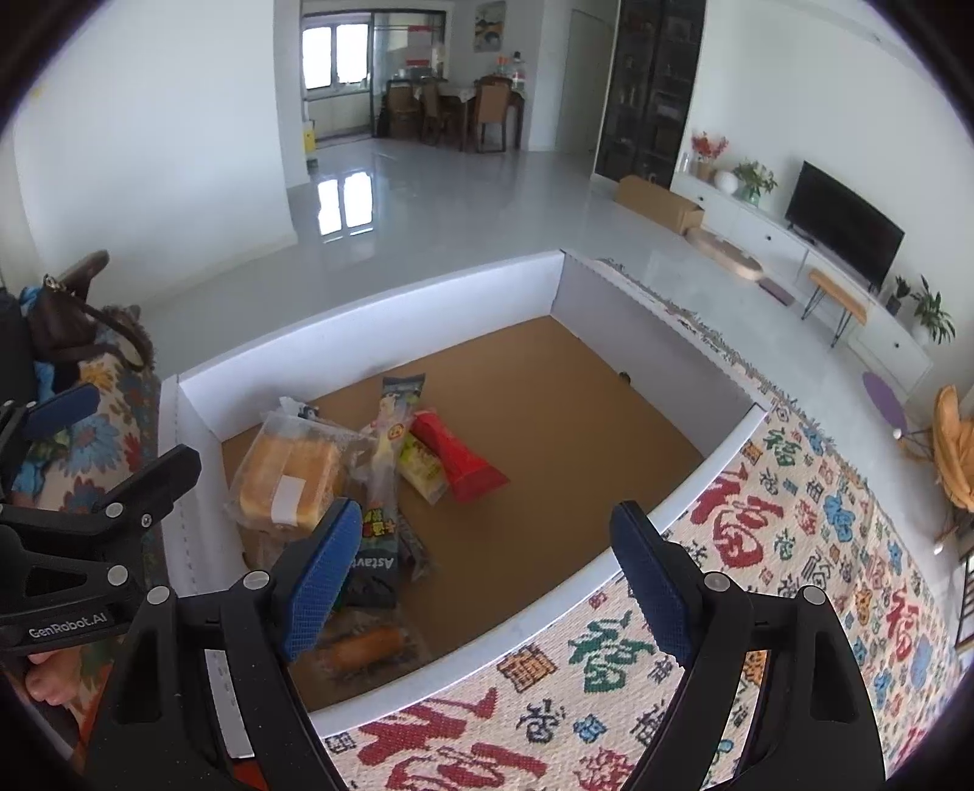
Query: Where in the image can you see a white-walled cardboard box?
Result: (366,317)
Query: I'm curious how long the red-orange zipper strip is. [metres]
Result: I can't see the red-orange zipper strip here.
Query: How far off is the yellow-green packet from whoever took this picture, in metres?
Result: 0.312 m.
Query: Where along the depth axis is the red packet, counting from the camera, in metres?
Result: 0.291 m.
